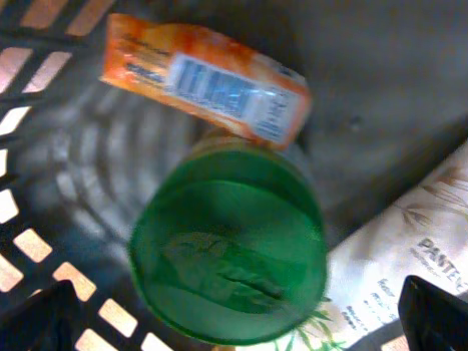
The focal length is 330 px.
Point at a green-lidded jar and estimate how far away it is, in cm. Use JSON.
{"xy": [227, 250], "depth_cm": 10.1}
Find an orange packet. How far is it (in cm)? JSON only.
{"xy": [176, 63], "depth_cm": 10.9}
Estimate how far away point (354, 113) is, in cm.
16.1
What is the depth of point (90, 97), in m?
0.17
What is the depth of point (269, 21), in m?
0.15
